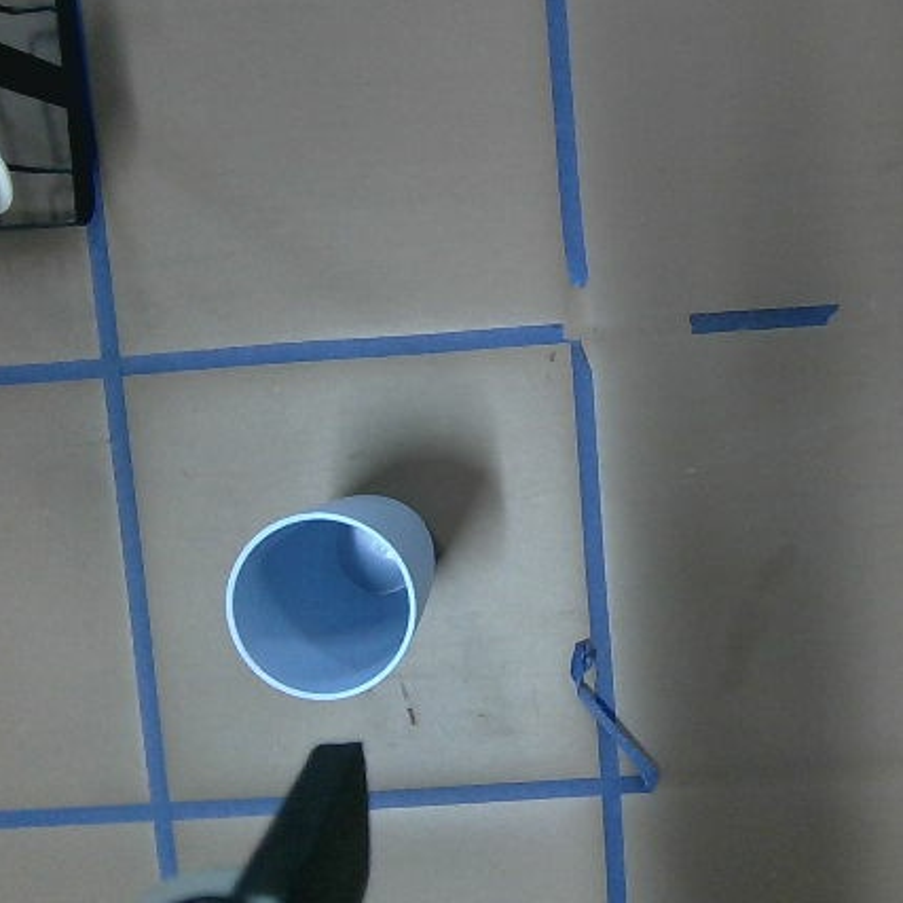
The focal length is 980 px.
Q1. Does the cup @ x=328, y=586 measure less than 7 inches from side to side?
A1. yes

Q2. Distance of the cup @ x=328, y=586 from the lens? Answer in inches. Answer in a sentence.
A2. It's about 19.2 inches away.

